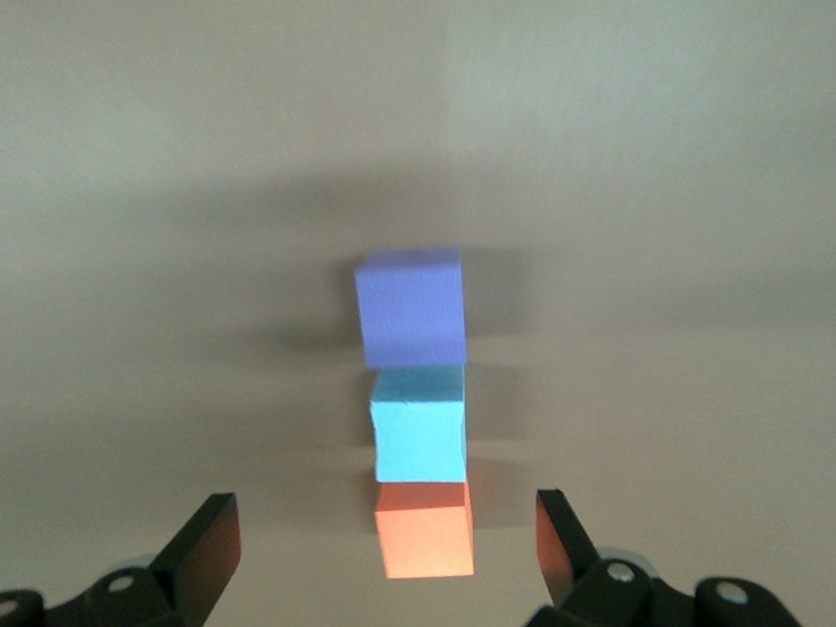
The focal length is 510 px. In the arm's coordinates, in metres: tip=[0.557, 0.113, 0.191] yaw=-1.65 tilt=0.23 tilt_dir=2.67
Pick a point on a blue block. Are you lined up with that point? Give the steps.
Blue block: at (410, 297)
Going straight down, the gripper lands at: (420, 342)
Error right in the image ~ -0.005 m
Error up in the image ~ 0.028 m
Image right, in the arm's axes = (cos(yaw), sin(yaw)) = (cos(-1.65), sin(-1.65)) = (-0.079, -0.997)
Image up, in the arm's axes = (-sin(yaw), cos(yaw)) = (0.997, -0.079)
Move = error right * image right + error up * image up = -0.005 * (-0.079, -0.997) + 0.028 * (0.997, -0.079) = (0.028, 0.003) m
Goal = tip + move = (0.557, 0.113) + (0.028, 0.003) = (0.585, 0.116) m
Distance to move = sqrt(0.028**2 + 0.003**2) = 0.028 m
Lined up (within 0.02 m)? 0.028 >= 0.02, so no
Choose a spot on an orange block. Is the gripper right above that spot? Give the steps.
Orange block: at (425, 519)
Going straight down, the gripper lands at: (420, 342)
Error right in the image ~ 0.001 m
Error up in the image ~ -0.131 m
Image right, in the arm's axes = (cos(yaw), sin(yaw)) = (cos(-1.65), sin(-1.65)) = (-0.079, -0.997)
Image up, in the arm's axes = (-sin(yaw), cos(yaw)) = (0.997, -0.079)
Move = error right * image right + error up * image up = 0.001 * (-0.079, -0.997) + (-0.131) * (0.997, -0.079) = (-0.131, 0.009) m
Goal = tip + move = (0.557, 0.113) + (-0.131, 0.009) = (0.426, 0.122) m
Distance to move = sqrt((-0.131)**2 + 0.009**2) = 0.131 m
Lined up (within 0.02 m)? 0.131 >= 0.02, so no
